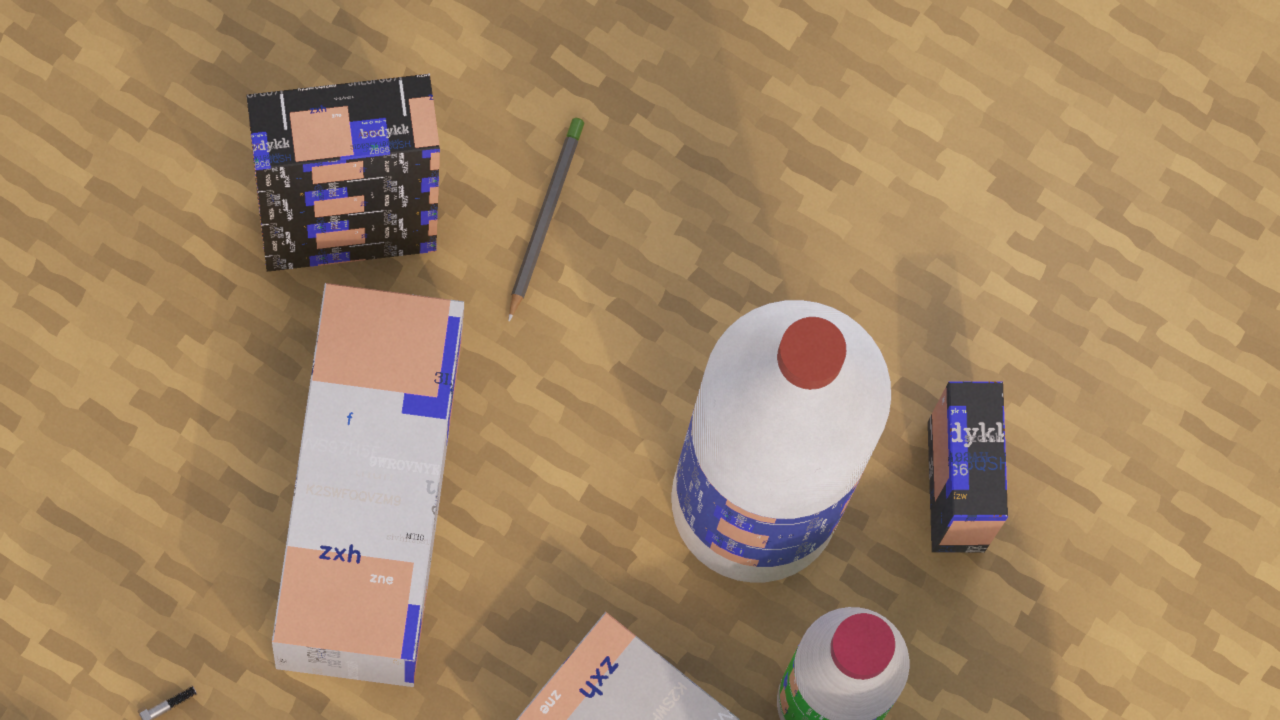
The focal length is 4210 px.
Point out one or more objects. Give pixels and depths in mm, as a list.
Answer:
- bottle (845, 669): 2006 mm

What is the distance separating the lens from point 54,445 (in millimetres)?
2175

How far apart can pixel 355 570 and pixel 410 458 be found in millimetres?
63

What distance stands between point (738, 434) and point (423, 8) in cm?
40.7

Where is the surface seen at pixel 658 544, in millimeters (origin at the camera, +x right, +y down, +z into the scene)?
(10, 95, 2180)

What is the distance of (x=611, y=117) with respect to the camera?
2.236 metres

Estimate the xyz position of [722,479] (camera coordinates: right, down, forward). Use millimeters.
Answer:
(39, 57, 2004)

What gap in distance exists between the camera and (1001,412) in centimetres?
211.6

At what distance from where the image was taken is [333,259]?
2198 mm

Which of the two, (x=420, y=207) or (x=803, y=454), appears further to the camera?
(x=420, y=207)

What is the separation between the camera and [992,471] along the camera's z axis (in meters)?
2.109

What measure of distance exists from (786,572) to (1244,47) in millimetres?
387

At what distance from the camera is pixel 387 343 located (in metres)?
2.119

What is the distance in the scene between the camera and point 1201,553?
2.195 metres

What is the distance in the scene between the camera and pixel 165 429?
7.152 ft

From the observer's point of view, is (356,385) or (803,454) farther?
(356,385)

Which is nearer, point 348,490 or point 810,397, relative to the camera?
point 810,397

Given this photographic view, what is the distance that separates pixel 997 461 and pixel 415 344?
298mm
